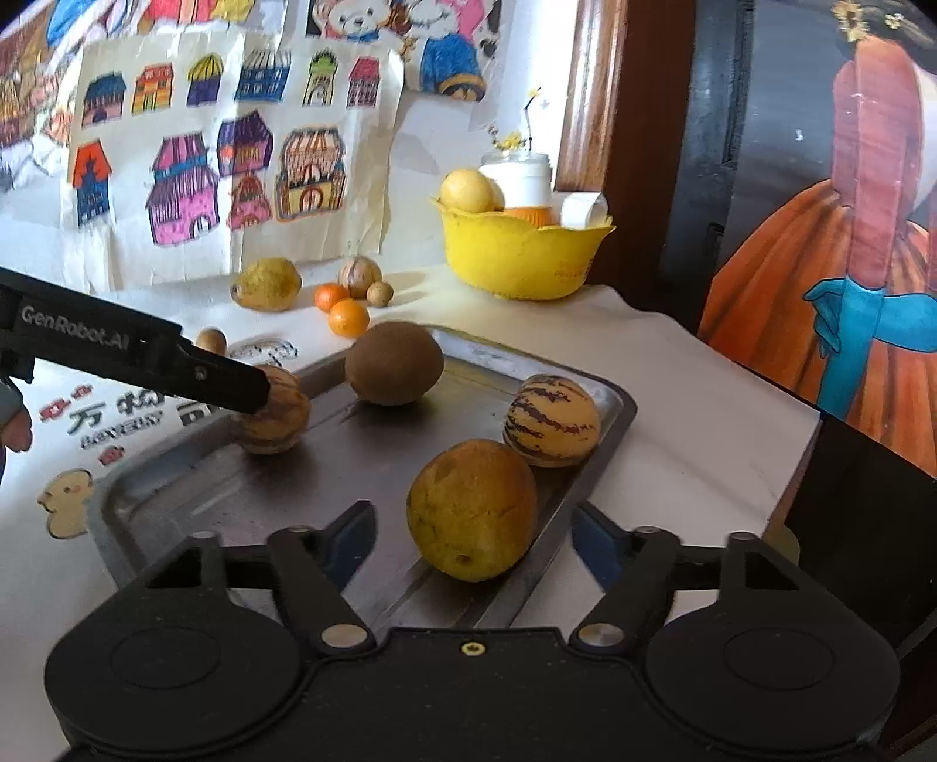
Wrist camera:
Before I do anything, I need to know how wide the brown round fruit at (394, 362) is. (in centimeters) That'd be about 6.2 cm.
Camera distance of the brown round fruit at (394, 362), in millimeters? It's 268 mm away.
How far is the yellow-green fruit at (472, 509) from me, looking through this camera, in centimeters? Somewhere near 15.4 cm.
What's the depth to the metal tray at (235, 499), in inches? The depth is 7.9 in.
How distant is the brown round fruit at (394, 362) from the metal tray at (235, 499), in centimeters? Just about 12.6 cm.
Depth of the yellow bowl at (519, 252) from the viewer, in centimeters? I'd say 42.6 cm.
